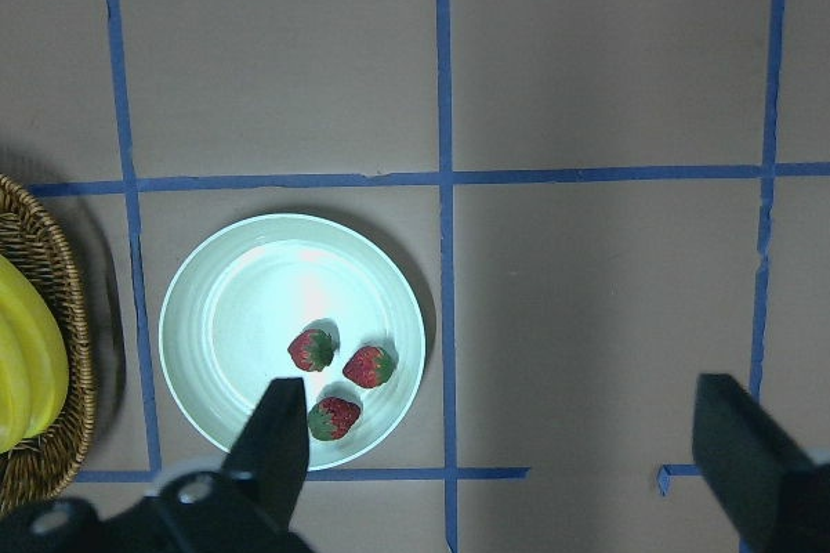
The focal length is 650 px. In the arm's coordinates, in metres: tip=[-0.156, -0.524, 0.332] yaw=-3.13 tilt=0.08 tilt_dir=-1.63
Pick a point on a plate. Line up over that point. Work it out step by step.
Plate: pixel (250, 300)
Spot straight below the gripper: (476, 234)
Error right in the image ≈ -0.172 m
Error up in the image ≈ -0.046 m
Image right, in the arm's axes = (cos(yaw), sin(yaw)) = (cos(-3.13), sin(-3.13)) = (-1.000, -0.012)
Image up, in the arm's axes = (-sin(yaw), cos(yaw)) = (0.012, -1.000)
Move = error right × image right + error up × image up = -0.172 × (-1.000, -0.012) + (-0.046) × (0.012, -1.000) = (0.171, 0.048) m
Target = tip + move = (-0.156, -0.524) + (0.171, 0.048) = (0.015, -0.476) m
Length of the move = √(0.171² + 0.048²) = 0.178 m
Lined up to begin with (within 0.02 m)? 0.178 ≥ 0.02, so no
